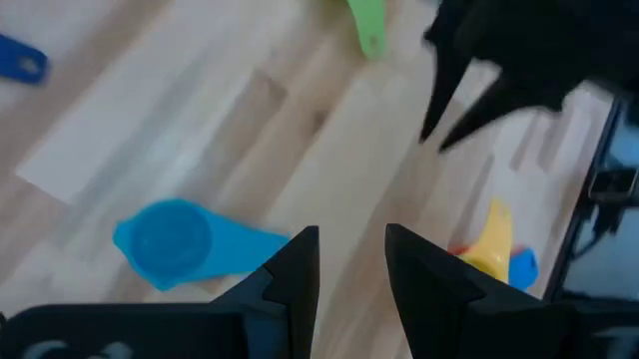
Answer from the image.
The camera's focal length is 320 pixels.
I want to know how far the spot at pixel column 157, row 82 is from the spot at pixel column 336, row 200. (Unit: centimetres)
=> 19.2cm
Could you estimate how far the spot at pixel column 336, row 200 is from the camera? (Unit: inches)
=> 12.4in
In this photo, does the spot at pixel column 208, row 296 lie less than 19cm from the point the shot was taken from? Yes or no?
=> no
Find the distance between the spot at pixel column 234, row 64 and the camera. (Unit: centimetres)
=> 30.0cm
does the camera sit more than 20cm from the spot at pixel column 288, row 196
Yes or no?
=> yes
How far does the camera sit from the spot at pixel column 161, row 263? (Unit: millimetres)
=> 247mm
